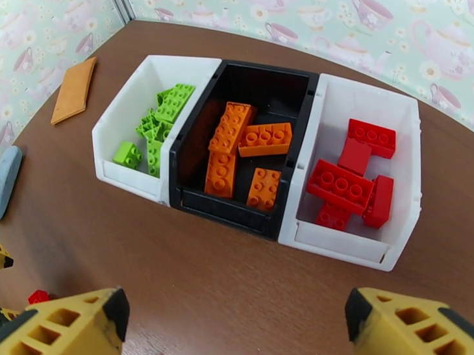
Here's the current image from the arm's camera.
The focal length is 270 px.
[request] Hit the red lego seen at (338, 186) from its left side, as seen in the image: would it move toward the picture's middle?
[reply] No.
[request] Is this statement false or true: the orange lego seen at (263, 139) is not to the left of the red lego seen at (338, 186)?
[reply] False.
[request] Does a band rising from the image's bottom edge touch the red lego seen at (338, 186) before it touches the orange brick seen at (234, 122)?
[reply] Yes.
